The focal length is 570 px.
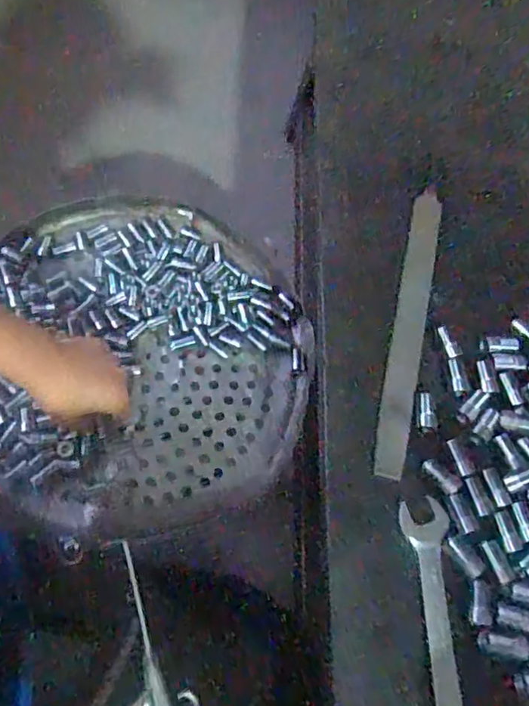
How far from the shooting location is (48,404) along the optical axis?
19.13 inches

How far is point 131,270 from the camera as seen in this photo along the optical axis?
0.657m

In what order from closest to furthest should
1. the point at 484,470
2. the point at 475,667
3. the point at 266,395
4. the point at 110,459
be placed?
the point at 475,667 → the point at 484,470 → the point at 110,459 → the point at 266,395

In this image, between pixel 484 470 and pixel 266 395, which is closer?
pixel 484 470

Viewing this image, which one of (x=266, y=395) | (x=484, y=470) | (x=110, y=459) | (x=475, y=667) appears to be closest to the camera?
(x=475, y=667)

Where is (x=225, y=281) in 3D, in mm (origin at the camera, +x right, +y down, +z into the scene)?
(-47, -84, 663)

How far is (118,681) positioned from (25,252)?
17.66 inches

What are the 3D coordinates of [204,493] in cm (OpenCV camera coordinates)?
(-6.2, 13.9, 57.9)

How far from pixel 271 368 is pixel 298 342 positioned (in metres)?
0.043

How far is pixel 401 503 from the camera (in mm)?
403

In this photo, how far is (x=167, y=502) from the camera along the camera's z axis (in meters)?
0.569

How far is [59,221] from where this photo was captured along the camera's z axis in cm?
66.7

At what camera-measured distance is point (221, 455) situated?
60.6 cm

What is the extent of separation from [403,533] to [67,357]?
0.975ft

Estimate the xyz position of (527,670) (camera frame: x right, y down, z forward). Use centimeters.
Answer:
(15.9, 19.3, 36.9)

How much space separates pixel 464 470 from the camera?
41.1cm

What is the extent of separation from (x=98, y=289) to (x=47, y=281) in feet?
0.189

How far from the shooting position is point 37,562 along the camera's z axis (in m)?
0.450

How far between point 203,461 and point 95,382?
0.508 ft

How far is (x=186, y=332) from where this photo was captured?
0.653 metres

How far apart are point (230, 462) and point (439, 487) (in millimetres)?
254

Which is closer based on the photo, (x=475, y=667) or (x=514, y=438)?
(x=475, y=667)

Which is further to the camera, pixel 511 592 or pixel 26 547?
pixel 26 547
